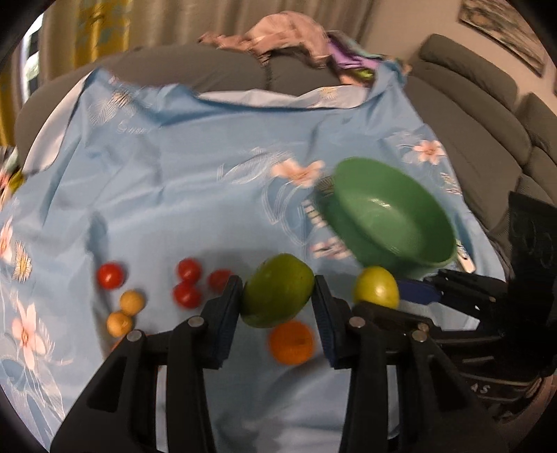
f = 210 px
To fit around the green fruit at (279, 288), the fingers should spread 3.0 centimeters.
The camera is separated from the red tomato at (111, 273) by 16.7 centimeters.
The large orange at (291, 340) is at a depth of 16.0 centimeters.
